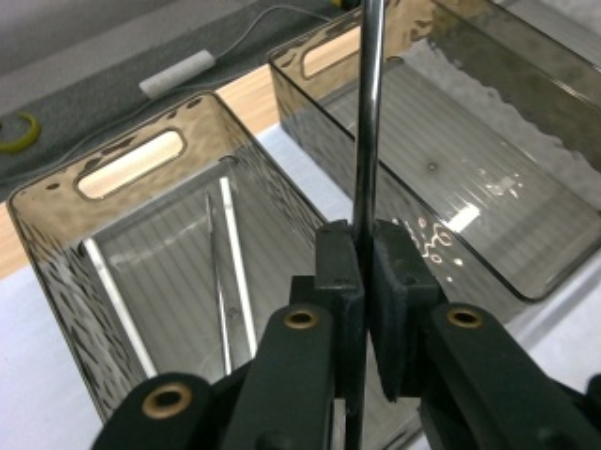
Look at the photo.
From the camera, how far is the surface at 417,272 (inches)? Roughly 3 inches.
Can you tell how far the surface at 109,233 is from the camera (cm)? Roughly 34 centimetres.
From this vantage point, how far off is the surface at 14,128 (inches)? Roughly 53 inches.
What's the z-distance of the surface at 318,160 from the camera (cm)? Roughly 35 centimetres.
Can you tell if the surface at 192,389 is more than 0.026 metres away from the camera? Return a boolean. True
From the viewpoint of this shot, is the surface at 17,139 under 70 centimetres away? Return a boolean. False
